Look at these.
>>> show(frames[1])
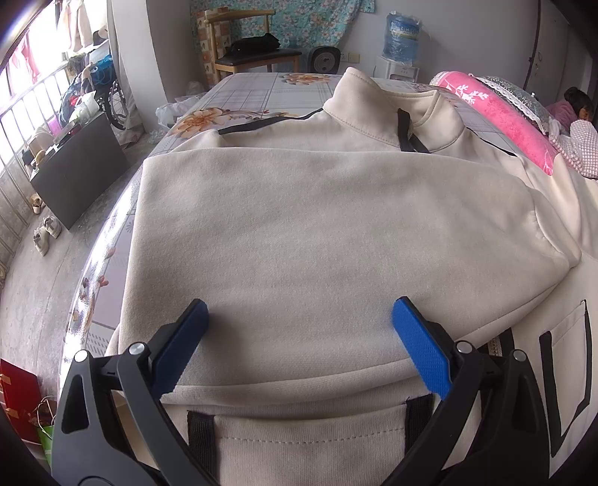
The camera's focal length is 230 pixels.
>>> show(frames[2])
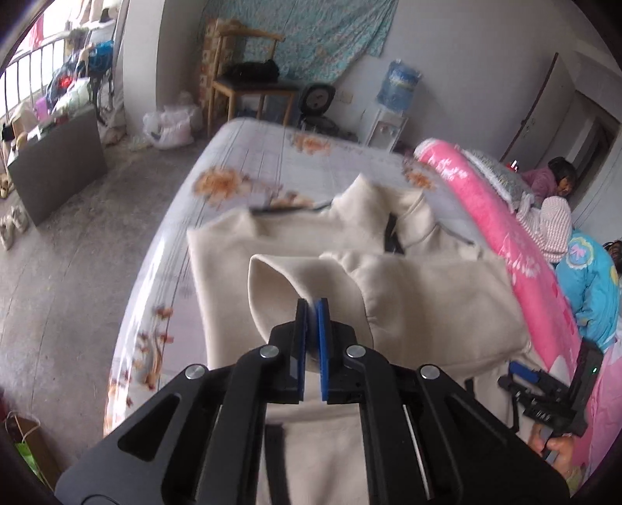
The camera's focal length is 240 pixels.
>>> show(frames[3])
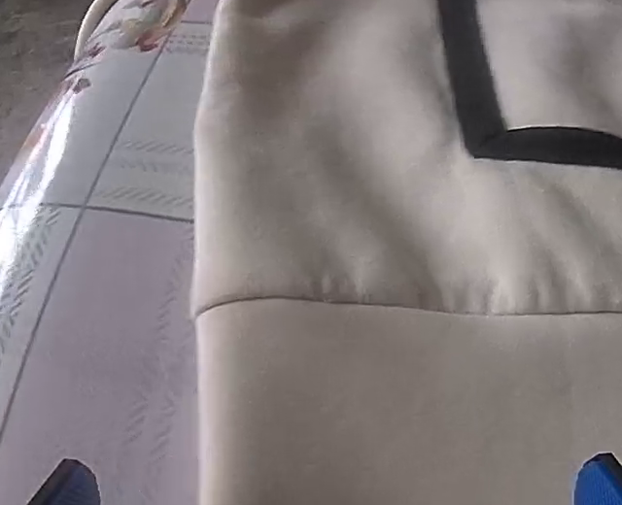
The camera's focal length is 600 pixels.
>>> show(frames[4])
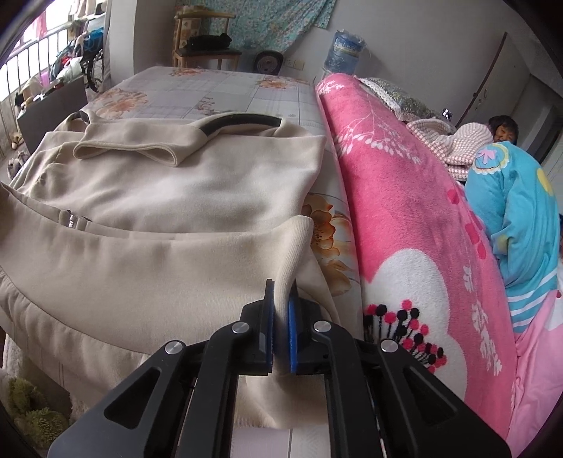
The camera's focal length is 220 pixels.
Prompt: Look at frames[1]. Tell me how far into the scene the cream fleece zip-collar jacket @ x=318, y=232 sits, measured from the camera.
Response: The camera is 14.2 cm from the cream fleece zip-collar jacket @ x=318, y=232.

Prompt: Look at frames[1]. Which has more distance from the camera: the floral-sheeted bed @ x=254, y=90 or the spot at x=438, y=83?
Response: I'd go with the spot at x=438, y=83.

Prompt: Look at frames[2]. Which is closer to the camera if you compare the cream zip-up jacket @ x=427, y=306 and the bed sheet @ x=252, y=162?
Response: The cream zip-up jacket, it seems.

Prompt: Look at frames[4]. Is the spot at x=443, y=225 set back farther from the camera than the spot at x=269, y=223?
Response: Yes

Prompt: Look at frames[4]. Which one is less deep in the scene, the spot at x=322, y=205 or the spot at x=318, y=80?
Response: the spot at x=322, y=205

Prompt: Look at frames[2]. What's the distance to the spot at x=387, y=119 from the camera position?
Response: Somewhere near 154.2 cm.

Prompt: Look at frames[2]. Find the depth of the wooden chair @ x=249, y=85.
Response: The wooden chair @ x=249, y=85 sits about 95.0 cm away.

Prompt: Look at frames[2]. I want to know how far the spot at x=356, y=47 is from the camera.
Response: 126.8 cm from the camera.

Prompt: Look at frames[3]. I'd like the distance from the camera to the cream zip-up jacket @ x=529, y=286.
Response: 15.0 cm or so.

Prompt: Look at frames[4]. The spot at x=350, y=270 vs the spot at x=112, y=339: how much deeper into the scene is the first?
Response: That's about 7.3 cm.

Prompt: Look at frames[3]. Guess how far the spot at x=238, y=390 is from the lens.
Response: I'd estimate 13.5 cm.

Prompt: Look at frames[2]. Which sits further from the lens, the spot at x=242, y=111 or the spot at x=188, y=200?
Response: The spot at x=242, y=111 is the more distant one.

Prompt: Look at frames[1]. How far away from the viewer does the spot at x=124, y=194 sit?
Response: Somewhere near 18.0 cm.

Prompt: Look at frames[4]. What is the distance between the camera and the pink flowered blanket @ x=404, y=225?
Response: Looks like 21.3 cm.

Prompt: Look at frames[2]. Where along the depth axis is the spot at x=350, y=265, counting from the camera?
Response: About 19.0 cm from the camera.

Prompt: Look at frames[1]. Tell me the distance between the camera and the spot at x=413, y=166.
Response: Close to 16.3 cm.

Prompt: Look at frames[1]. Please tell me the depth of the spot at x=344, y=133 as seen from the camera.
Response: The camera is 20.8 cm from the spot at x=344, y=133.

